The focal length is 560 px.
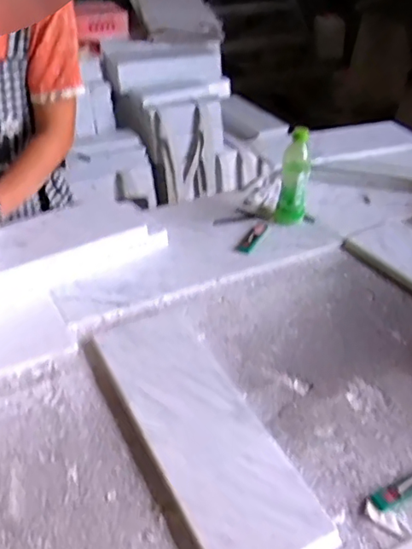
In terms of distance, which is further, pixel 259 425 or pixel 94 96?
pixel 94 96

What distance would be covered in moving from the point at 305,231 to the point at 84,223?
1.494 ft

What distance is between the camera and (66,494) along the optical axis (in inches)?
27.70

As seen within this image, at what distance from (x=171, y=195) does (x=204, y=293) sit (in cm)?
131.9

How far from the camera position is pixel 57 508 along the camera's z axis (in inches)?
27.13

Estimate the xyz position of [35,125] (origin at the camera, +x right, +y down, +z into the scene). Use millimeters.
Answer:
(-340, -297, 1124)

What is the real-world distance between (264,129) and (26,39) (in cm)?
145.8

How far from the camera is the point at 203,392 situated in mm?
819

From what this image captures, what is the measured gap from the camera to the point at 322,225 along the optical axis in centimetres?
123.5

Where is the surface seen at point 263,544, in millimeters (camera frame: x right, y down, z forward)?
(66, 312, 635)

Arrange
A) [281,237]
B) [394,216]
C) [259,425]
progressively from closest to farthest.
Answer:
[259,425], [281,237], [394,216]

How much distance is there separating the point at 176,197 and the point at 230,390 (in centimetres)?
154.7

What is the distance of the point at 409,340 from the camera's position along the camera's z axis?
0.933 metres

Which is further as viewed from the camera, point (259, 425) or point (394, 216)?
point (394, 216)

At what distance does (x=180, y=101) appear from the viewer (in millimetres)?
2231

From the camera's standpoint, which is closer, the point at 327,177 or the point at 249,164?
the point at 327,177

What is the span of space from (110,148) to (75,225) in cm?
119.2

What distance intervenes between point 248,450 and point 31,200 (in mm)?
752

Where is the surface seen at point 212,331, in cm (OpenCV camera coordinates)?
(1.2, 9.8, 95.5)

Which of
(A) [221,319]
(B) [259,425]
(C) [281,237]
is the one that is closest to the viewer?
(B) [259,425]

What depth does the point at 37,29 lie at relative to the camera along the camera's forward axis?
1.026 meters

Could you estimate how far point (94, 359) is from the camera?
88.3 centimetres

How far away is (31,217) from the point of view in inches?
47.72
